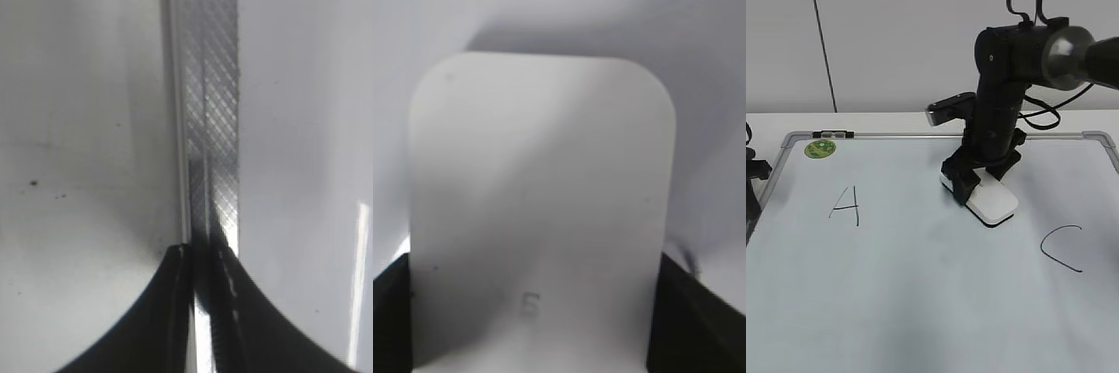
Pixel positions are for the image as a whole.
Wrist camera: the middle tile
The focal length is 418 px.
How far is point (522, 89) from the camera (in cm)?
9.3
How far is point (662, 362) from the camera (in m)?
0.100
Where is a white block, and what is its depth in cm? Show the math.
Position in the image: (534, 231)
Edge pixels: (411, 231), (664, 231)
Apparent span = 664 - 411 = 253 px
Actual span ≈ 6.0 cm
Depth = focal length * actual span / apparent span = 418 * 6.0 / 253 = 9.9 cm
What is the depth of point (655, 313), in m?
0.104
